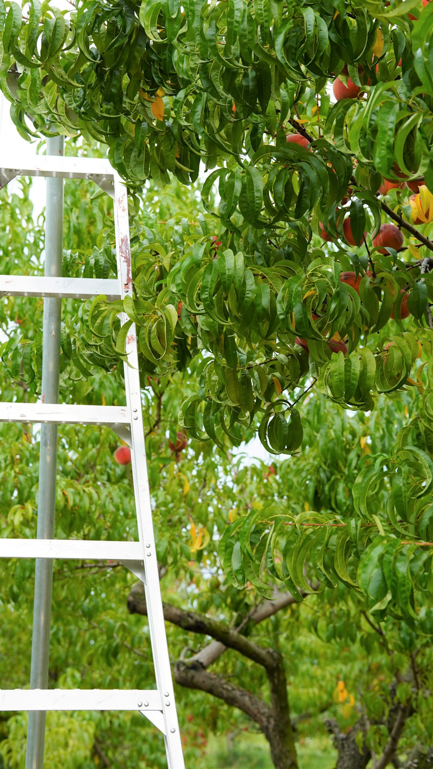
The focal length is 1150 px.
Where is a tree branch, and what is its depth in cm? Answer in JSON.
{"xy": [224, 692], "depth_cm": 484.7}
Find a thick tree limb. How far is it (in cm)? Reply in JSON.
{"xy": [203, 627], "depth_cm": 450.7}
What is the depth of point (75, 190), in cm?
432.3
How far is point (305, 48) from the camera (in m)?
2.426
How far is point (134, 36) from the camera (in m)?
2.598
